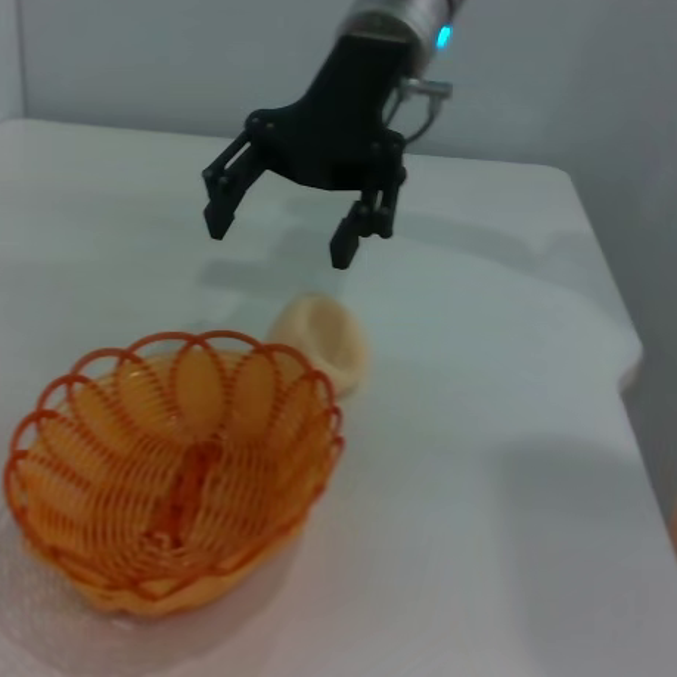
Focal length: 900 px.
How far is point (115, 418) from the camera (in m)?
0.43
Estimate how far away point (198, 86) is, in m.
0.93
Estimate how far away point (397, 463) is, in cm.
45.5
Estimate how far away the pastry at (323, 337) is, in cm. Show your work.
Physical span ≈ 5.7 cm
Opposite edges: (287, 307), (365, 372)
Apparent span = √((365 − 287)² + (372 − 307)²) = 102 px
Distance from the camera = focal length × physical span ÷ apparent span = 900 × 5.7 ÷ 102 = 50.3 cm
